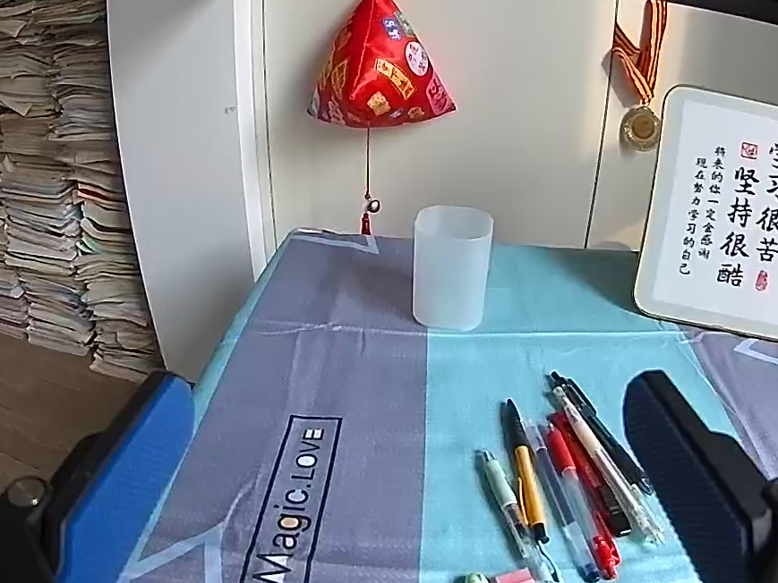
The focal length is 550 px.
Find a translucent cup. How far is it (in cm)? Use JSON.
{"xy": [455, 295], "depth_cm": 48.1}
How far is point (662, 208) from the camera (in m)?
0.515
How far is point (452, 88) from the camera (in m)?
0.785
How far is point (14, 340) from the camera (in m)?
1.159
